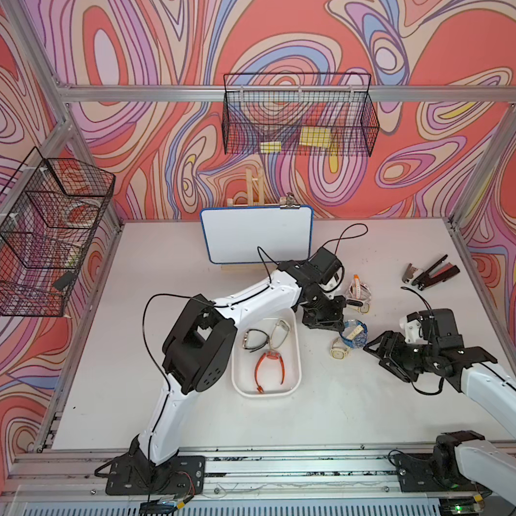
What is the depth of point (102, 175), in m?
0.87
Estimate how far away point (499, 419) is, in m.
0.53
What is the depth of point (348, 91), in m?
0.89
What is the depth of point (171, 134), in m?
1.03
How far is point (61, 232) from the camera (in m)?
0.95
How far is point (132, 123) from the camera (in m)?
0.99
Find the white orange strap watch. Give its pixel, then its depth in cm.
(357, 290), 98.7 cm
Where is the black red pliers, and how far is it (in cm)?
(441, 270), 107.5 cm
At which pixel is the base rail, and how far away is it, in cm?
(55, 484), 74.4 cm
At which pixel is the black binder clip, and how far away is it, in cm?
(289, 205), 92.1 cm
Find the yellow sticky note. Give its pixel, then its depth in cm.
(314, 136), 91.1 cm
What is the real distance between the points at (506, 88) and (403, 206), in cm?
43.9
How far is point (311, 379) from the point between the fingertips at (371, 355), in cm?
15.9
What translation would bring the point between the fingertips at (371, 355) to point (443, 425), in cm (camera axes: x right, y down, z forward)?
15.1, 14.7, -4.7
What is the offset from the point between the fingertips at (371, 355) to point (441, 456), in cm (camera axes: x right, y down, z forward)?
7.5, 13.3, -19.5
